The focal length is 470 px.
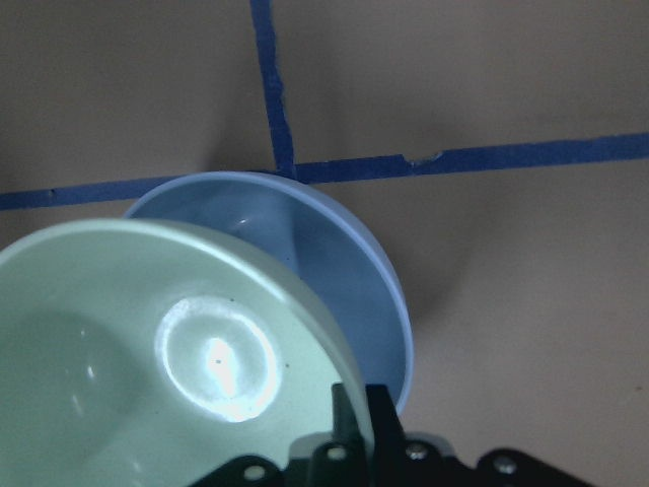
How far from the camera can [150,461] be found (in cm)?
18.9

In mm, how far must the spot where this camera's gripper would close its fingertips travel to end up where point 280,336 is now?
45

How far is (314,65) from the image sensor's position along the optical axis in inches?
7.84

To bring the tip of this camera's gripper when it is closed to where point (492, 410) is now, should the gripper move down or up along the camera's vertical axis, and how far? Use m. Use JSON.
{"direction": "down", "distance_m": 0.023}

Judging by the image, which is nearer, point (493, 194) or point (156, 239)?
point (156, 239)

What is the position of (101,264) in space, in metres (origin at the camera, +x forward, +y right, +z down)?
(0.157, -0.075, 0.006)

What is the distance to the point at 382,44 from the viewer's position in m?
0.19

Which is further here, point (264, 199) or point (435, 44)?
point (264, 199)

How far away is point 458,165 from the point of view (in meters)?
0.20

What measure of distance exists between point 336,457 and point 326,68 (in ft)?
0.50

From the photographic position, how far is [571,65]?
175 mm

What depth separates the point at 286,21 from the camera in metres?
0.20

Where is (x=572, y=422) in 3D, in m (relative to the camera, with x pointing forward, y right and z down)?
(0.222, 0.117, 0.084)

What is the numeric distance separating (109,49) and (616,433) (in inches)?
11.75

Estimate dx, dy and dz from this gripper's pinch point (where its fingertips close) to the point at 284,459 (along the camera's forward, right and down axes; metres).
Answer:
(0.026, -0.029, 0.027)

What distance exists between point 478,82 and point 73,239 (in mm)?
156

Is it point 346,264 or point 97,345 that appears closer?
point 97,345

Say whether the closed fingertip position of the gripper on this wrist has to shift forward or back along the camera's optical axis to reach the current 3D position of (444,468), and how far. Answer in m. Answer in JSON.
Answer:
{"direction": "back", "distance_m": 0.053}

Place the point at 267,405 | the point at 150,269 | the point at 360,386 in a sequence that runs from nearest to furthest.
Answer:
the point at 360,386
the point at 150,269
the point at 267,405

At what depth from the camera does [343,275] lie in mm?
217

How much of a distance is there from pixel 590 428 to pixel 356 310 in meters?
0.12

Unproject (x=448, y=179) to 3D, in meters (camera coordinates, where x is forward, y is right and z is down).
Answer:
(0.200, 0.052, -0.028)

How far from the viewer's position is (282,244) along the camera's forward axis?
219 millimetres

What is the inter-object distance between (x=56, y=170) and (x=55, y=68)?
0.05 m

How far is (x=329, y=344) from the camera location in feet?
0.45

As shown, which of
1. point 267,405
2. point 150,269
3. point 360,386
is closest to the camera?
point 360,386

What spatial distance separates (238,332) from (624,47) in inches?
7.08
